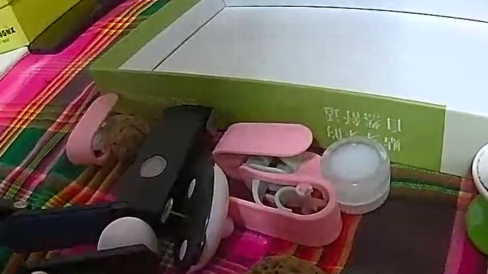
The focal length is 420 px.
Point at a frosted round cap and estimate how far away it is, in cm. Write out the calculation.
Pixel: (354, 166)
Edges: (342, 139), (376, 207)
Apparent size = √((376 - 342)² + (207 - 139)²) = 76 px
Actual size ≈ 3.1 cm
Distance = focal length × actual size / apparent size = 420 × 3.1 / 76 = 17.1 cm
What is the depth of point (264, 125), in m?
0.181
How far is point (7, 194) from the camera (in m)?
0.234
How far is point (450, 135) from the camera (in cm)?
15.4
